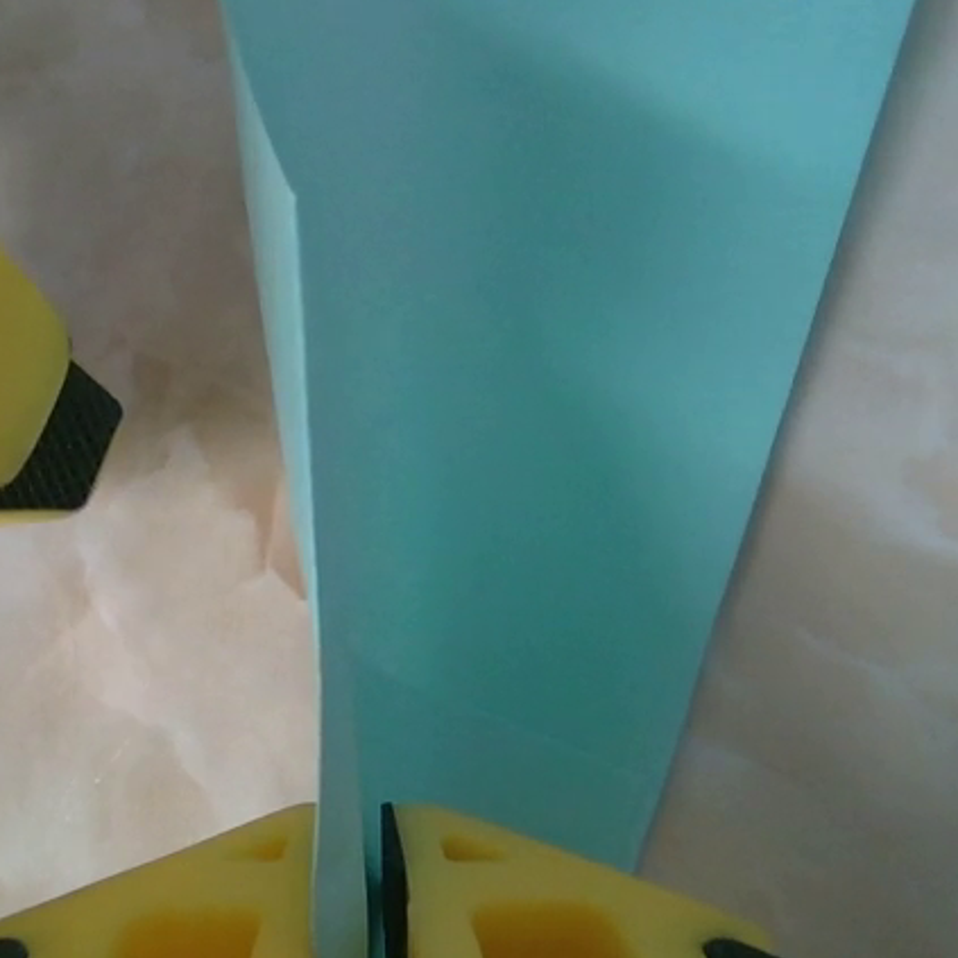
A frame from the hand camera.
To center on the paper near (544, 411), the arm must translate right.
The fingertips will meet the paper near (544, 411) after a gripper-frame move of 0.021 m to the right, 0.037 m up and 0.033 m forward.
